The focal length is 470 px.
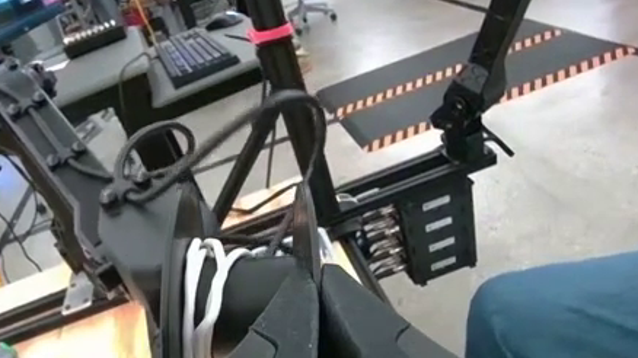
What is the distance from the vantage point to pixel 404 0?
4.486 m

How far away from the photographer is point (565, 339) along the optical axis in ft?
2.083

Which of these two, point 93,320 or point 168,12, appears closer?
point 93,320

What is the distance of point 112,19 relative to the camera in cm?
135.8

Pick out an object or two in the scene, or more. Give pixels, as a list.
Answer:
- cord (200, 294)

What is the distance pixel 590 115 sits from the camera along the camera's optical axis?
2.222m

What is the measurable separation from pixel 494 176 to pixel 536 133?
0.368 m

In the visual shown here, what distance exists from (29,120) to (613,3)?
369.8 cm

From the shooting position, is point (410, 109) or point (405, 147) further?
point (410, 109)

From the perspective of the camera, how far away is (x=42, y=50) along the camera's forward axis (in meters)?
1.331

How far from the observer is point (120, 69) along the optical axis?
3.343ft

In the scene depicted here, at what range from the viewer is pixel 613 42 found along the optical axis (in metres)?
2.761

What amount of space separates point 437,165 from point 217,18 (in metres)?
0.918

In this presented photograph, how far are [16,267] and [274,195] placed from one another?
2088 mm

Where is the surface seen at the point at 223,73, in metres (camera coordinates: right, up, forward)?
(-0.213, 0.232, 1.044)

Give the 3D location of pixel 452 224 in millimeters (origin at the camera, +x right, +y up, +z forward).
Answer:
(217, -77, 799)

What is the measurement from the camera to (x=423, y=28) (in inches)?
145.33
